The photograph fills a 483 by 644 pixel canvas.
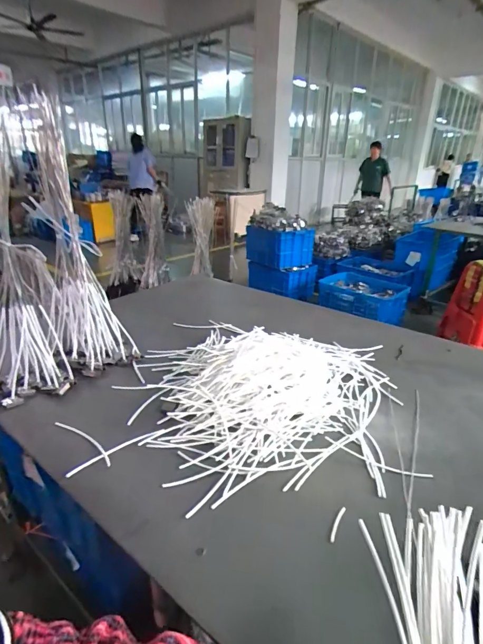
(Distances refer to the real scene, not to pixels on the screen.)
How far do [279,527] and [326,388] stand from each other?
1.141 ft

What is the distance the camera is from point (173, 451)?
68.7 cm

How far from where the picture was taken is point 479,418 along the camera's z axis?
2.615 feet

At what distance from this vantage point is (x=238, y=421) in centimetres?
71.5

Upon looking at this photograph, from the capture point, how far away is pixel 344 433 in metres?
0.728

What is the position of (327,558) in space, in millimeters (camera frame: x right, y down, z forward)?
(117, 324, 507)

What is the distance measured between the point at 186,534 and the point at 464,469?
1.601ft

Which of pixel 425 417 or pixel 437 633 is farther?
pixel 425 417

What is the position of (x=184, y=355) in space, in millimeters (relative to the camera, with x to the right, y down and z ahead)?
(-156, 92, 1015)

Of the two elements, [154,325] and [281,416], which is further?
[154,325]

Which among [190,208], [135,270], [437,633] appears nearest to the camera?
[437,633]

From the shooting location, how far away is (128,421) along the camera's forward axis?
76.1 centimetres

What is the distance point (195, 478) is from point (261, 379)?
0.808 ft

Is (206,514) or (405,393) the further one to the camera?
(405,393)

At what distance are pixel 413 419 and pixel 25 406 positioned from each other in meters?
0.843

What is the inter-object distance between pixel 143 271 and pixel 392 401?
2.028 metres

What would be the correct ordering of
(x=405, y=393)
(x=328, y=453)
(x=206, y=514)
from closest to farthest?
(x=206, y=514) → (x=328, y=453) → (x=405, y=393)

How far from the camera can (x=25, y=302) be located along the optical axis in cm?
81.7

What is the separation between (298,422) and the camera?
0.717m

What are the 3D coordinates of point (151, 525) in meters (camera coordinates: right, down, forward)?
(-0.134, 0.302, 0.548)

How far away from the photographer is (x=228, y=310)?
1480 millimetres

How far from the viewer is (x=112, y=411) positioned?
79.5cm

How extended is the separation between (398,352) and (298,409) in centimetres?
48.9
